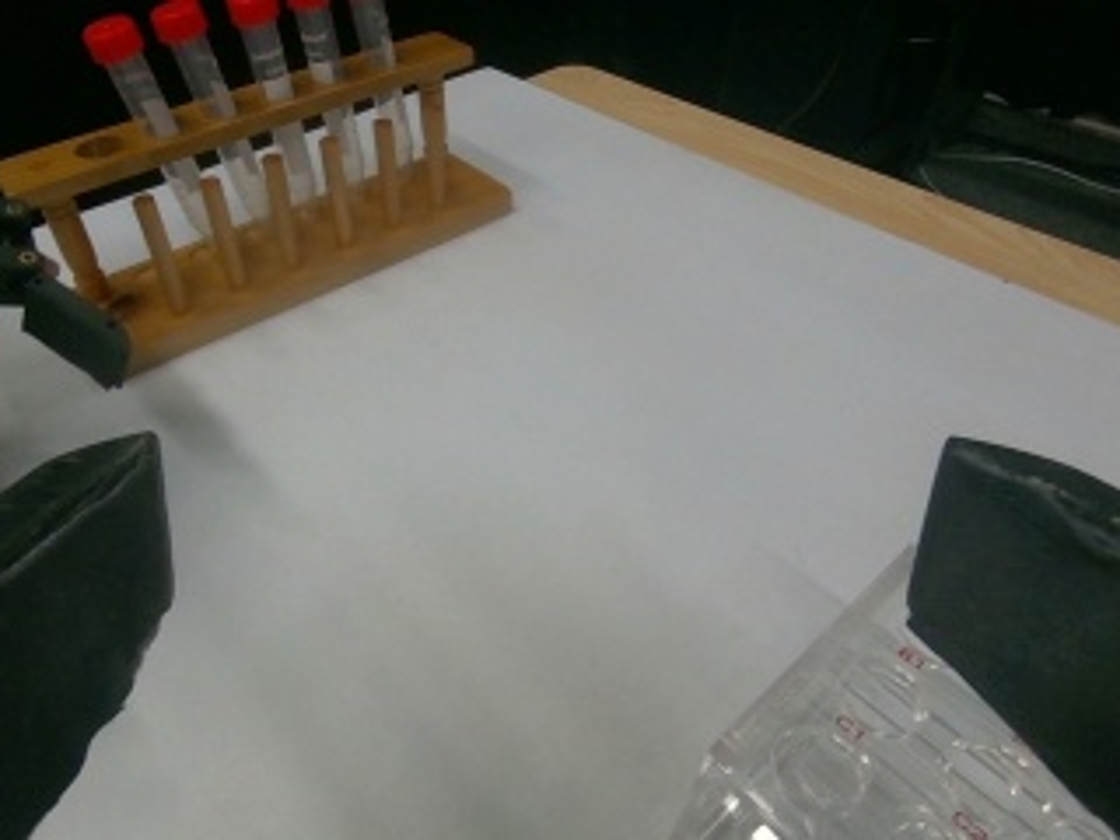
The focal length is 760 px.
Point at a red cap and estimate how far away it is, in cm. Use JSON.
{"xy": [113, 40], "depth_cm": 29.8}
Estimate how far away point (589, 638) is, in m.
0.250
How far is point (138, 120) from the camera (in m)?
0.333
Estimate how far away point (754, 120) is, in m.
1.461
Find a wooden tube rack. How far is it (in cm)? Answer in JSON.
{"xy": [218, 285], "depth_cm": 37.7}
